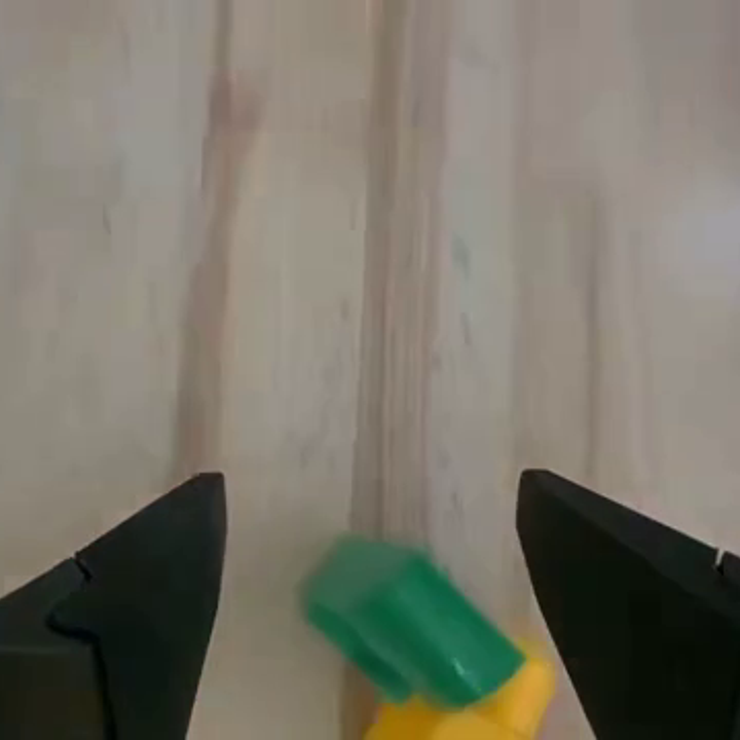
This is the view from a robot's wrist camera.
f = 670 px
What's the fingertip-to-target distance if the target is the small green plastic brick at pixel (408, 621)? about 0.038 m
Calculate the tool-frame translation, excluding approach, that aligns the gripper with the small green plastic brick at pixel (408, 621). 0.010 m to the right, then 0.035 m down
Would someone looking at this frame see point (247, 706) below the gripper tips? yes
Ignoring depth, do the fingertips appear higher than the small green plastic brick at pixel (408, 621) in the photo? yes
